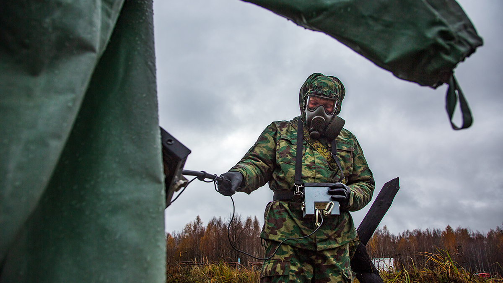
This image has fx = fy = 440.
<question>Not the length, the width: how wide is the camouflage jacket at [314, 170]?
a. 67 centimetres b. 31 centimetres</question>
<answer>a</answer>
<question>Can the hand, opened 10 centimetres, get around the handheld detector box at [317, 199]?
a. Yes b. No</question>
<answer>b</answer>
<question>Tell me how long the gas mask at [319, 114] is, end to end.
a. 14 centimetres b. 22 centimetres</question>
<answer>b</answer>
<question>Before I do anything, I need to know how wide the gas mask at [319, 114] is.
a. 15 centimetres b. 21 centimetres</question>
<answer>a</answer>
